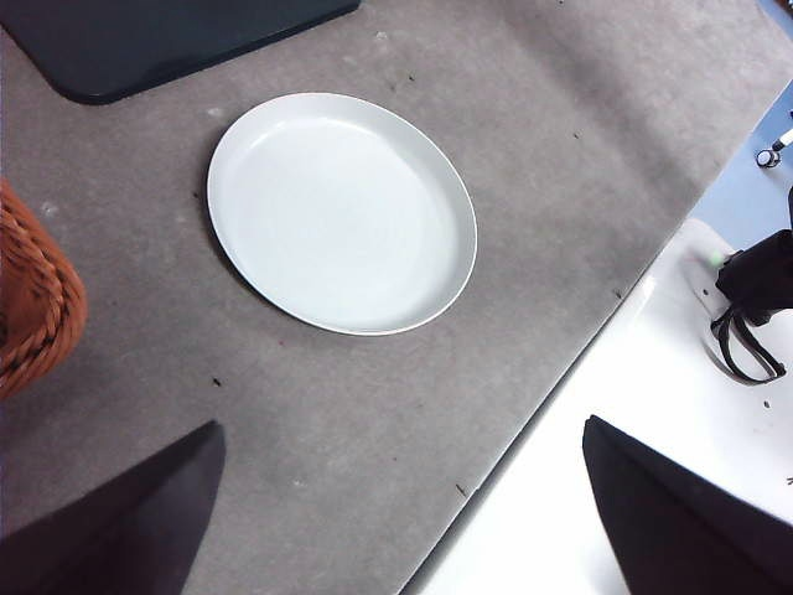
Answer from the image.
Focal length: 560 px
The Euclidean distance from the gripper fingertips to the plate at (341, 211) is 28.7cm.
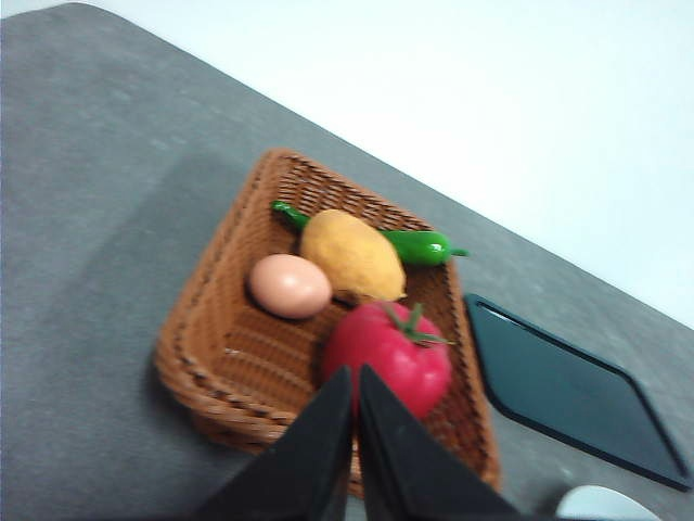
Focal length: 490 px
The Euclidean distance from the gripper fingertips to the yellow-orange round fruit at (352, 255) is 24.7cm.
